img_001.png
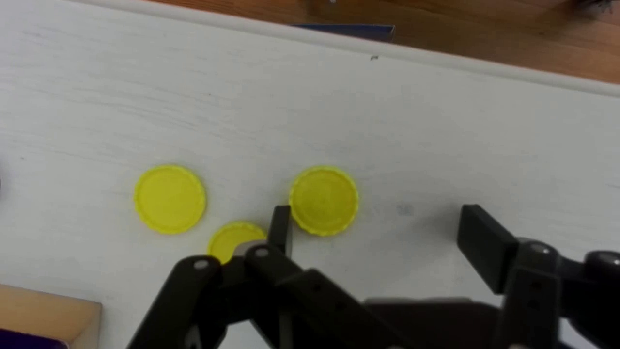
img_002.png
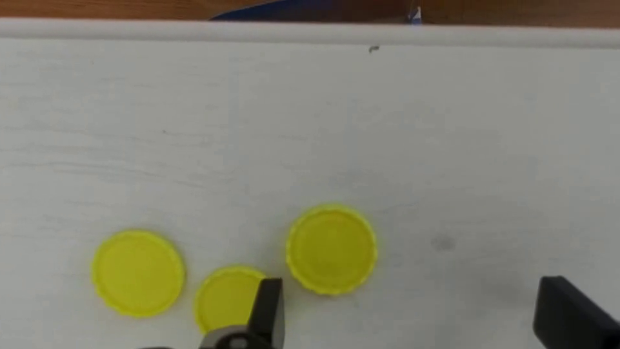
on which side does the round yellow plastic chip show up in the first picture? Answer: left
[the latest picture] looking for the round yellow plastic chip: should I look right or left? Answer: left
